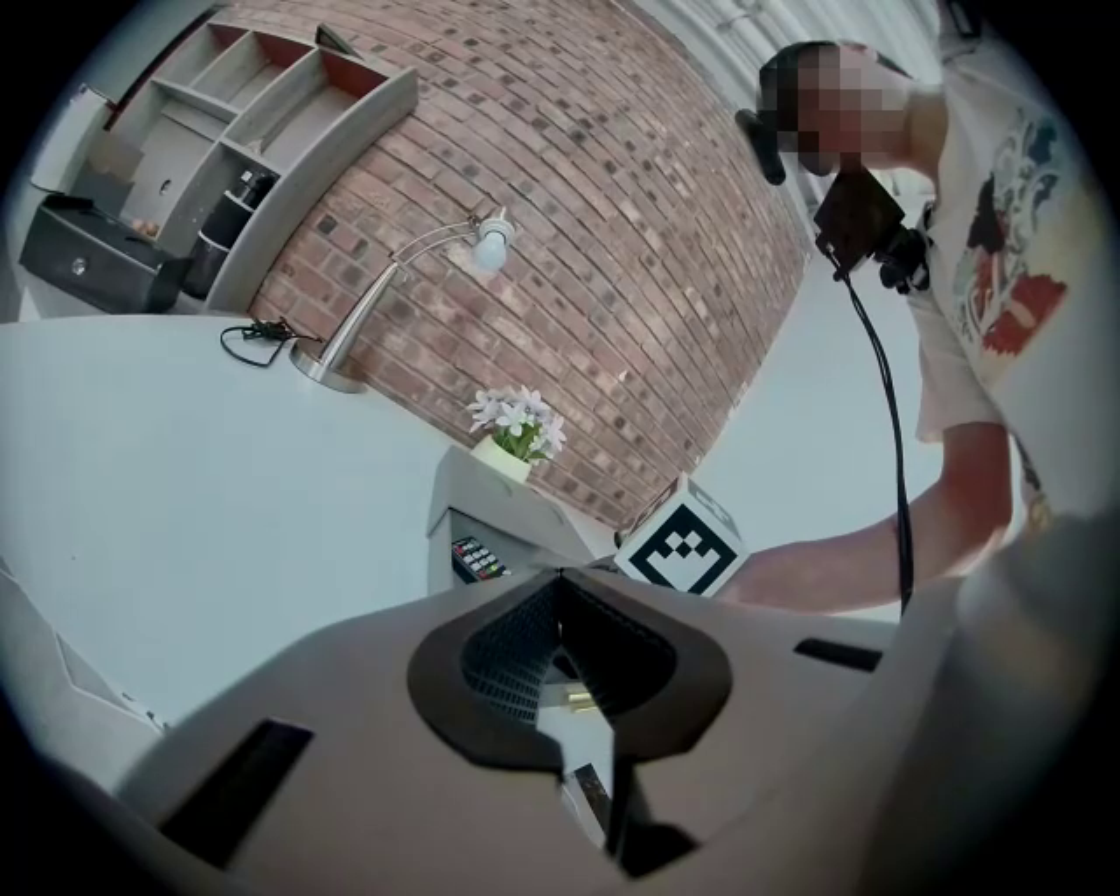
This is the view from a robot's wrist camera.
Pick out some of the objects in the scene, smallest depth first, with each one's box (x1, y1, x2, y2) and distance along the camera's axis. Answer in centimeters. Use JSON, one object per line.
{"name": "black remote control", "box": [452, 537, 511, 583], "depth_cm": 23.4}
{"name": "silver desk lamp", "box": [290, 206, 514, 392], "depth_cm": 36.9}
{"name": "white flower pot", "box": [471, 436, 532, 483], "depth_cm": 49.2}

